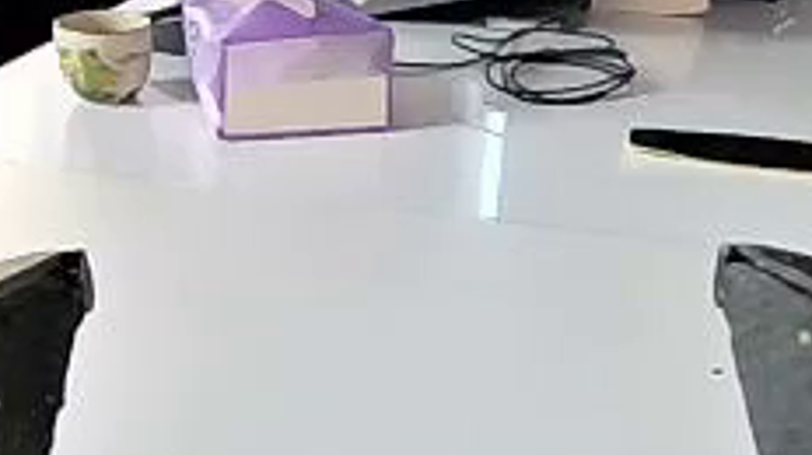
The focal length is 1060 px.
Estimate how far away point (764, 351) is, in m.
0.090
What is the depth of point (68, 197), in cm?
48.2
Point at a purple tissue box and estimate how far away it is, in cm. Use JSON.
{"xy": [274, 71], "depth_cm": 55.1}
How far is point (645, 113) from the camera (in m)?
0.630
